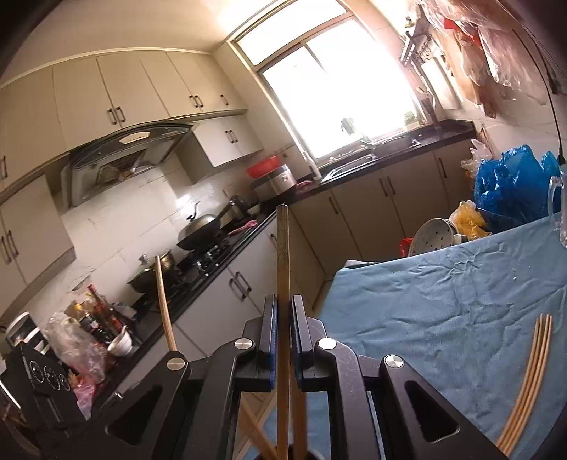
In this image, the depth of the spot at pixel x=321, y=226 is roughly 5.2 feet.
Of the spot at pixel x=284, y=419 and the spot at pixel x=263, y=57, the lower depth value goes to the spot at pixel x=284, y=419.
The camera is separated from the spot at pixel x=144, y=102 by 3.2 feet.
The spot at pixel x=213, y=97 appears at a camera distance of 4.8 feet.
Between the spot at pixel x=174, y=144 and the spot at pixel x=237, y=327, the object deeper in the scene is the spot at pixel x=174, y=144.
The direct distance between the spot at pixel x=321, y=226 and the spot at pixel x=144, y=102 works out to 5.0 feet.
